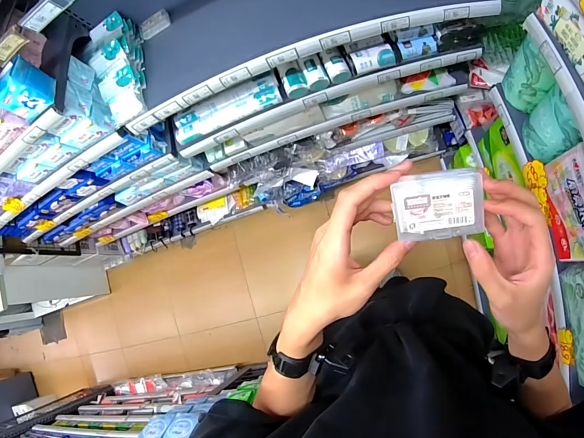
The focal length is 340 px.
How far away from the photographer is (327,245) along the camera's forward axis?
28.6 centimetres

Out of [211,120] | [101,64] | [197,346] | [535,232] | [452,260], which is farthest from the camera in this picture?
[197,346]

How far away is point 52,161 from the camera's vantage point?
718 millimetres

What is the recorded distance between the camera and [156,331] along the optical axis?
71.41 inches

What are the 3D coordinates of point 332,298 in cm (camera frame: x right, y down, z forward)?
(3.7, 7.1, 30.0)

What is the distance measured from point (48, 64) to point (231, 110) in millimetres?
480

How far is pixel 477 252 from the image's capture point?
26.1cm

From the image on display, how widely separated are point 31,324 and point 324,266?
2769mm

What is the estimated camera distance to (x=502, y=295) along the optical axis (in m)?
0.253

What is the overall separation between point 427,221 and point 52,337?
2767 millimetres

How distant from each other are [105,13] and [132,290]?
157.0cm

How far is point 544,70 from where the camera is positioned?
0.540m

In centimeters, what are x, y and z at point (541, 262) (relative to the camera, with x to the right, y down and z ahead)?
(21.1, 2.9, 23.1)

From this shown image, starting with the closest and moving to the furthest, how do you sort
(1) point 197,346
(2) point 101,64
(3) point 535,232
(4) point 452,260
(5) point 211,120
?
(3) point 535,232, (2) point 101,64, (5) point 211,120, (4) point 452,260, (1) point 197,346

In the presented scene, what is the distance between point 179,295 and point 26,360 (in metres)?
1.921

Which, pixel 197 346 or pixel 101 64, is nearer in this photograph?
pixel 101 64

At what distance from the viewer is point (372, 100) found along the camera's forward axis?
3.187 ft

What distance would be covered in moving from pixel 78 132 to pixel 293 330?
2.204ft

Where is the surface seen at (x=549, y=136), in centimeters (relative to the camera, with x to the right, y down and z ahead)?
(57.9, -20.8, 59.7)

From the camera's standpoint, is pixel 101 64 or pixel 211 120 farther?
pixel 211 120

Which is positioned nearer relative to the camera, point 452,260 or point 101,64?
point 101,64

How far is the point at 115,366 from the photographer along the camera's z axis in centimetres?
183.9

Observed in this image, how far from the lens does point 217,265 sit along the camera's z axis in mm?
1777
